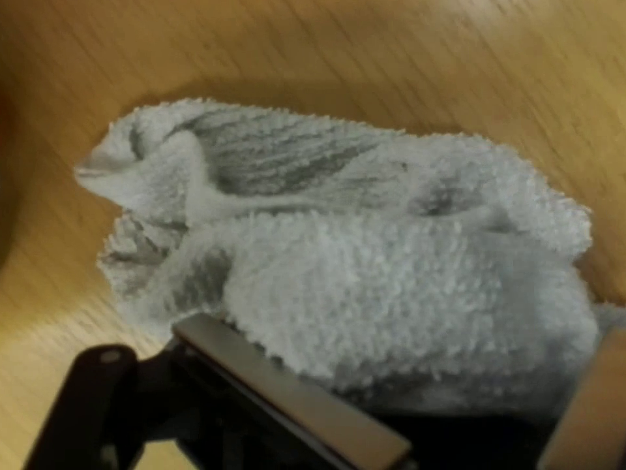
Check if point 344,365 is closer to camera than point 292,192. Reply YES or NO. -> YES
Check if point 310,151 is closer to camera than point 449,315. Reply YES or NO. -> NO
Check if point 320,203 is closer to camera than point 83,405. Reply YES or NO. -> NO
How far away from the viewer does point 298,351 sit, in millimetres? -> 103 mm
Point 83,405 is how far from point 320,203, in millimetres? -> 74 mm
